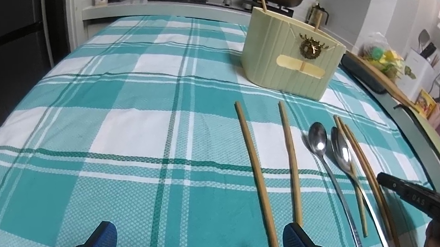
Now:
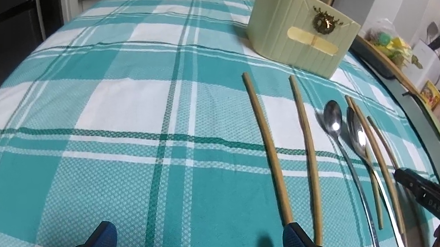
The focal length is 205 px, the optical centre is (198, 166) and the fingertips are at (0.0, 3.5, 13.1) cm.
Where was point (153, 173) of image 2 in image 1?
[156, 191]
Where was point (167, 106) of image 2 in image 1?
[168, 135]
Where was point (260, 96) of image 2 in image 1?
[250, 122]
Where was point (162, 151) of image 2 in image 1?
[164, 173]
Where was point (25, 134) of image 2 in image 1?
[43, 155]
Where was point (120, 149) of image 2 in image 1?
[129, 171]
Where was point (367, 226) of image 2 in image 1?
[350, 235]
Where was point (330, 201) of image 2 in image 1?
[312, 212]
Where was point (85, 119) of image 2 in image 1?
[98, 144]
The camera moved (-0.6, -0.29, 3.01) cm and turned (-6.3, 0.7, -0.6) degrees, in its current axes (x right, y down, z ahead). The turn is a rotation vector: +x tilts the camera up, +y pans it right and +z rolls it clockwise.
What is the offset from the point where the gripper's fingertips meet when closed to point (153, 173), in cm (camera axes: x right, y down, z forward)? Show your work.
Same point in image 1: (156, 191)
Lens distortion: small
Corrected for the turn = (156, 191) rotated by (6.3, -0.7, 0.6) degrees = (154, 168)
Shift in y = 168 - 173 = -5 px, too small to triangulate
Estimated depth ≈ 13.9 cm
Right of the camera = (x - centre x) · depth / focal length = (153 - 198) · 13.9 / 205 = -3.1 cm
Down from the camera = (y - centre y) · depth / focal length = (173 - 166) · 13.9 / 205 = 0.5 cm
Offset = (right, down, depth) - fingertips = (-3.1, 0.5, 13.9) - (0.0, 3.5, 13.1) = (-3.1, -3.0, 0.8) cm
Would closing now pinch that exact spot? no
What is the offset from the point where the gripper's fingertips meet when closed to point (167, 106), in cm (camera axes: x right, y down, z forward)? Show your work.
Same point in image 1: (168, 135)
Lens distortion: small
Corrected for the turn = (168, 135) rotated by (6.3, -0.7, 0.6) degrees = (165, 111)
Shift in y = 111 - 106 = 5 px, too small to triangulate
Estimated depth ≈ 17.6 cm
Right of the camera ≈ -2.8 cm
Down from the camera ≈ -5.3 cm
Offset = (right, down, depth) - fingertips = (-2.8, -5.3, 17.6) - (0.0, 3.5, 13.1) = (-2.8, -8.8, 4.5) cm
Would closing now pinch that exact spot? no
